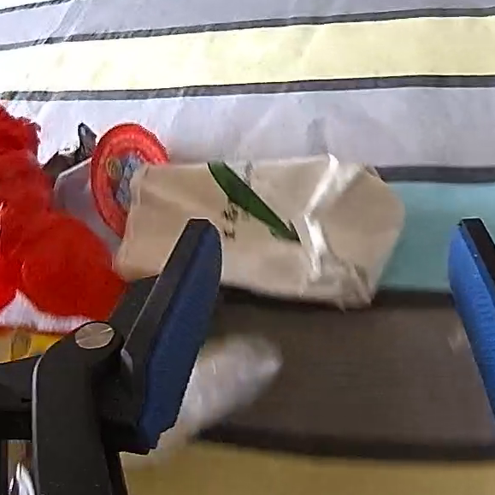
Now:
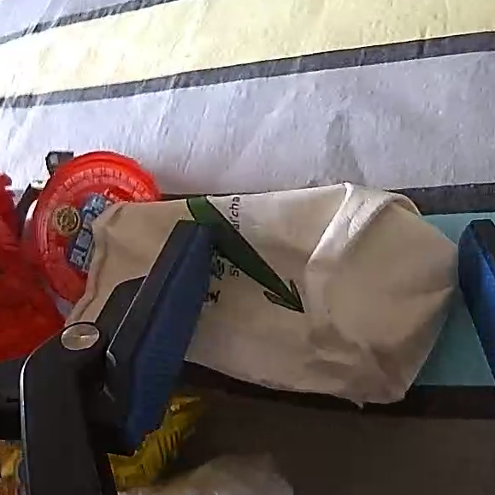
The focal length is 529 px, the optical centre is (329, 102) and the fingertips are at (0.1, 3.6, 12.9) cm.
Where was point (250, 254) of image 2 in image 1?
[259, 203]
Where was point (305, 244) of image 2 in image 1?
[302, 196]
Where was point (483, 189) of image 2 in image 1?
[417, 169]
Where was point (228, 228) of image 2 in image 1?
[241, 185]
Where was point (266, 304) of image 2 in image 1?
[270, 238]
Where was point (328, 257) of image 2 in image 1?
[322, 206]
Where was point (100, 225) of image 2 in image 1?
[136, 180]
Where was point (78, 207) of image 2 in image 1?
[121, 160]
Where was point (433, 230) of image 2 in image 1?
[389, 191]
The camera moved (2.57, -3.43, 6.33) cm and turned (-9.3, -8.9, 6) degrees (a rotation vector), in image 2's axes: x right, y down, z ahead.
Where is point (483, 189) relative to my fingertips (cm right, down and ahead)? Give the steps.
Same point in image 1: (417, 169)
Lens distortion: small
With the camera's turn undone = (417, 169) rotated by (9.3, 8.9, -6) degrees = (506, 69)
Shift in y = 69 - 189 = -120 px
Pixels from centre = 69 - 102 = -33 px
Depth = (focal length × move down - pixels from centre × move ahead) / shift = (529 × (-3.43) - (-33) × 6.33) / (-120) = (-1814.47 - (-208.89)) / (-120) = -1605.58 / (-120) = 13.4 cm
Right of the camera ≈ 4.0 cm
Down from the camera ≈ 2.3 cm
From the fingertips = (right, down, depth) - fingertips = (4.0, 2.3, 13.4) - (0.1, 3.6, 12.9) = (3.9, -1.3, 0.5) cm
Between the fingers? maybe
